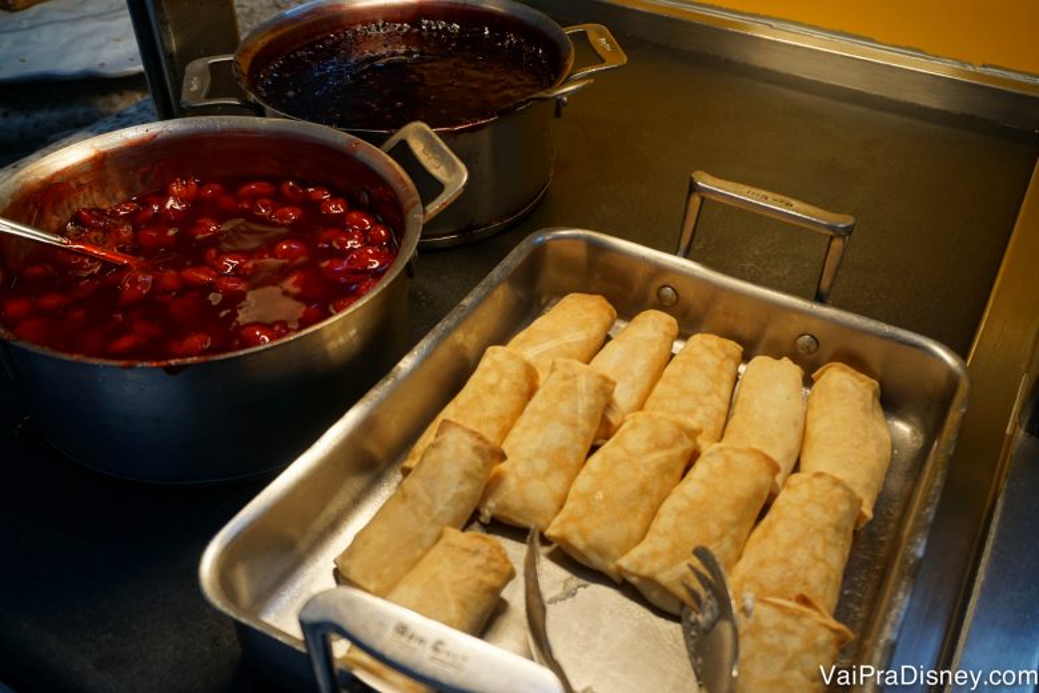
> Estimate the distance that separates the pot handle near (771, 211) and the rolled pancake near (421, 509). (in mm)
Approximately 320 millimetres.
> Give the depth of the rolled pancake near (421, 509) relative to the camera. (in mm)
Approximately 784 millimetres.
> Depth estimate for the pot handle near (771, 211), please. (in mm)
Approximately 887 millimetres.
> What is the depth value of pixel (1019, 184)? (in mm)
Approximately 1138 millimetres.
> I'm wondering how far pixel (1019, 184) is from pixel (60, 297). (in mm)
Approximately 808 millimetres.
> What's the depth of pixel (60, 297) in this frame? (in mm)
Approximately 839 millimetres.
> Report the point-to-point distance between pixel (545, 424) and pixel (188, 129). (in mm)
Approximately 338 millimetres.
